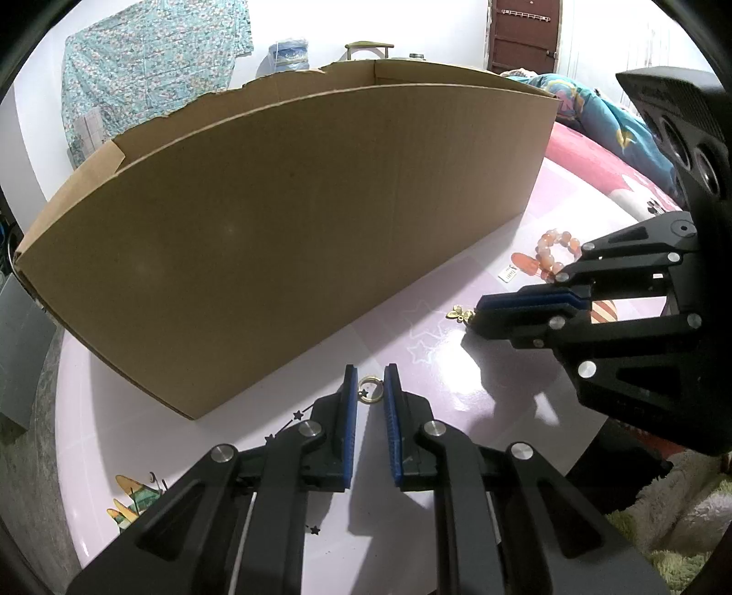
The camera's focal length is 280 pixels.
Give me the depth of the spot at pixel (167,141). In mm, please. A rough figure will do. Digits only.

165

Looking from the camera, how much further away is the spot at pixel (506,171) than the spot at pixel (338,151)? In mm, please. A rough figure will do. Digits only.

70

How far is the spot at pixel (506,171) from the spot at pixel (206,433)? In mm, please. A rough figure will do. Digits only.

222

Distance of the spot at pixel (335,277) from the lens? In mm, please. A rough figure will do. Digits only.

114

